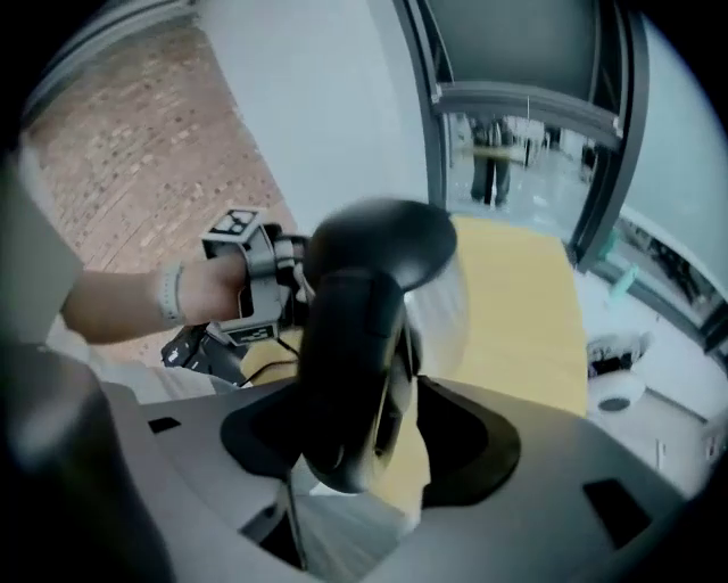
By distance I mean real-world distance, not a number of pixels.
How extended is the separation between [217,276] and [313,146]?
1016 mm

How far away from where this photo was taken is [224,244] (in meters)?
0.158

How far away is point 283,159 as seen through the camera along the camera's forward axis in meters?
0.958

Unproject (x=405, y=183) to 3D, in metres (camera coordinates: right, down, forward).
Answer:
(0.185, -0.492, 0.700)

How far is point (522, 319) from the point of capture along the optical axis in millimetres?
234

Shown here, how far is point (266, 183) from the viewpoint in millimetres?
1156

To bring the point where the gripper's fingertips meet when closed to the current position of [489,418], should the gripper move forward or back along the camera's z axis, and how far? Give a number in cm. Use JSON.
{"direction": "back", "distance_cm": 5.6}

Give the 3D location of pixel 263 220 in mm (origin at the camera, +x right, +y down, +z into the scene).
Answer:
(-119, -84, 177)

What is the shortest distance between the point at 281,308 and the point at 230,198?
4.625 ft

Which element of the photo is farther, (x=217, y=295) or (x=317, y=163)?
(x=317, y=163)

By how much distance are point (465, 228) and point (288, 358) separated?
0.532 metres

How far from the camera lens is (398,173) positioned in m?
0.680

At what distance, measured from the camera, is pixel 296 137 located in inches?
30.12

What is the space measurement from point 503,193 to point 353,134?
1.879 meters

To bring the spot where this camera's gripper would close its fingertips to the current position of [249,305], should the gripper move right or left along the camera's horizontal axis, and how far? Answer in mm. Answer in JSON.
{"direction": "left", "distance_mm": 120}

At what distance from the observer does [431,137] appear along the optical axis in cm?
65.2

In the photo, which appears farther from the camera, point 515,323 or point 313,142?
point 313,142

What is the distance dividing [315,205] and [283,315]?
48.21 inches

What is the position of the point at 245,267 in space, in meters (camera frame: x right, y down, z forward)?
(-0.130, -0.027, 0.165)

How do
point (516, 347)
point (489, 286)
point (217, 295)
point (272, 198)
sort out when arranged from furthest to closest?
point (272, 198), point (489, 286), point (516, 347), point (217, 295)

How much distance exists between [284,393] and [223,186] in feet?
4.973

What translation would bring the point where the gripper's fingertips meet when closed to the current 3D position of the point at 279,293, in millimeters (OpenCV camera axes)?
(-85, -52, 68)

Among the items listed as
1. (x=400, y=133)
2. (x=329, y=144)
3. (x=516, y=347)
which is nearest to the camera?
(x=516, y=347)

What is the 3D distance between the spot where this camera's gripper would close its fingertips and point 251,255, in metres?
0.156

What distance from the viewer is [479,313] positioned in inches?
10.61

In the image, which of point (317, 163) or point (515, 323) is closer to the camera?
point (515, 323)

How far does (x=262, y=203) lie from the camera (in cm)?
119.4
